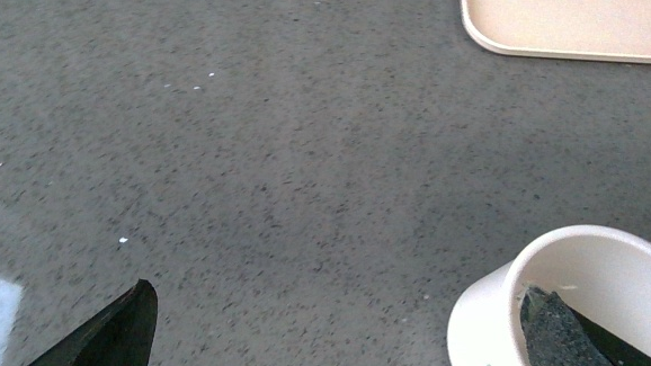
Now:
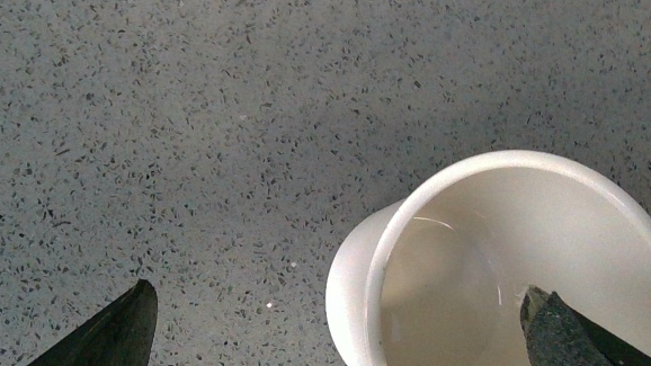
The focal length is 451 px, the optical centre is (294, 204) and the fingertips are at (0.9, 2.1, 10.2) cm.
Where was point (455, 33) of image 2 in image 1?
[571, 168]
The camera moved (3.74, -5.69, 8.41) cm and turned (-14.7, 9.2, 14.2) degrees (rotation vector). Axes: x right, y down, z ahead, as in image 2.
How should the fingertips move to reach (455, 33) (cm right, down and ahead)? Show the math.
Same point in image 1: (571, 168)
Lens distortion: small
Corrected for the turn = (571, 168) rotated by (14.7, -9.2, -14.2) degrees = (465, -4)
Disparity in y = -4 - 33 = -37 px
Pixels from centre = -4 - 204 = -208 px
Depth = (focal length · move down - pixels from centre · move ahead) / disparity = (451 · (-5.69) - (-208) · 8.41) / (-37) = (-2566.19 - (-1749.28)) / (-37) = -816.91 / (-37) = 22.1 cm
Right of the camera = (x - centre x) · depth / focal length = (455 - 294) · 22.1 / 451 = 7.9 cm
Down from the camera = (y - centre y) · depth / focal length = (33 - 204) · 22.1 / 451 = -8.4 cm
Offset = (right, down, depth) - fingertips = (7.9, -8.4, 22.1) - (0.9, 2.1, 10.2) = (7.0, -10.5, 11.9) cm
Between the fingers? no
